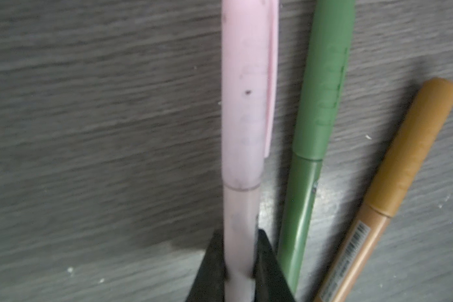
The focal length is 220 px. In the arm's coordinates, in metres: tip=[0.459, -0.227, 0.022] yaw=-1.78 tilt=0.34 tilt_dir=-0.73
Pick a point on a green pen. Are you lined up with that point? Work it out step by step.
Green pen: pixel (335, 13)
Where the gripper would land: (233, 237)
Gap right in the picture ≈ 0.032 m
Gap up in the picture ≈ 0.085 m
Picture right, in the arm's axes = (cos(yaw), sin(yaw)) = (cos(-1.78), sin(-1.78)) = (-0.208, -0.978)
Picture up, in the arm's axes = (-sin(yaw), cos(yaw)) = (0.978, -0.208)
Move = gap right · picture right + gap up · picture up = 0.032 · (-0.208, -0.978) + 0.085 · (0.978, -0.208) = (0.076, -0.049) m
New position = tip + move = (0.459, -0.227) + (0.076, -0.049) = (0.535, -0.276) m
Length of the move = √(0.076² + (-0.049)²) = 0.090 m
Lined up (within 0.02 m)? 0.090 ≥ 0.02, so no
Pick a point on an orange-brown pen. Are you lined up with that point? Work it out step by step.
Orange-brown pen: pixel (426, 117)
Where the gripper would land: (233, 237)
Gap right in the picture ≈ 0.079 m
Gap up in the picture ≈ 0.052 m
Picture right, in the arm's axes = (cos(yaw), sin(yaw)) = (cos(-1.78), sin(-1.78)) = (-0.208, -0.978)
Picture up, in the arm's axes = (-sin(yaw), cos(yaw)) = (0.978, -0.208)
Move = gap right · picture right + gap up · picture up = 0.079 · (-0.208, -0.978) + 0.052 · (0.978, -0.208) = (0.034, -0.088) m
New position = tip + move = (0.459, -0.227) + (0.034, -0.088) = (0.493, -0.315) m
Length of the move = √(0.034² + (-0.088)²) = 0.094 m
Lined up (within 0.02 m)? 0.094 ≥ 0.02, so no
